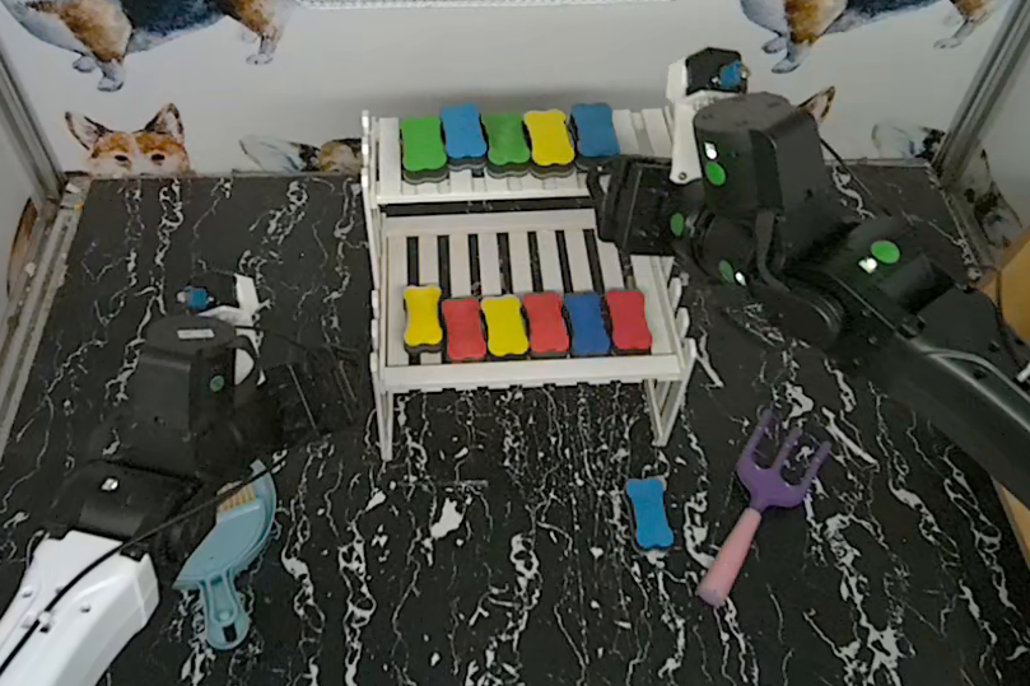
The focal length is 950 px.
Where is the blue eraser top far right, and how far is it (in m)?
(652, 528), 0.920 m
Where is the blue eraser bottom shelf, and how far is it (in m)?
(588, 335), 0.896 m
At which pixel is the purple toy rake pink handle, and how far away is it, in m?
(784, 480), 0.959 m
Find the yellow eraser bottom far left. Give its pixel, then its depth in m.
(422, 303), 0.923 m
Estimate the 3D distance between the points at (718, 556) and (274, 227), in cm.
64.7
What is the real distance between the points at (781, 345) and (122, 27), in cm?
83.7
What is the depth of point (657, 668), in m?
0.85
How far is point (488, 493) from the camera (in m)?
0.96
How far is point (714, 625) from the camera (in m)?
0.87
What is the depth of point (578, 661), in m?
0.85
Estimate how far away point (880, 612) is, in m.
0.88
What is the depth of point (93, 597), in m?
0.51
